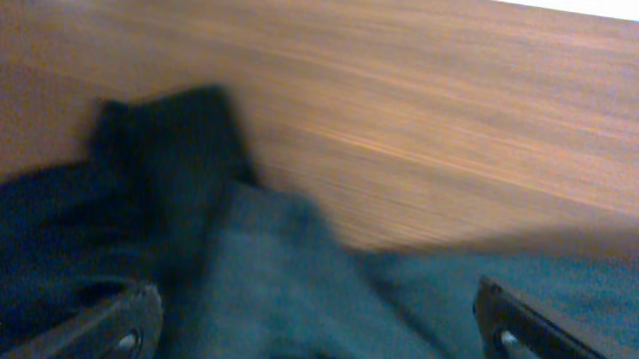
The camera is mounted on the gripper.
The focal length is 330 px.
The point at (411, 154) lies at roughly 22.3 centimetres from the camera.
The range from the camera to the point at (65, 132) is 25.9 centimetres.
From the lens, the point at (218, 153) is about 22.6 centimetres away.
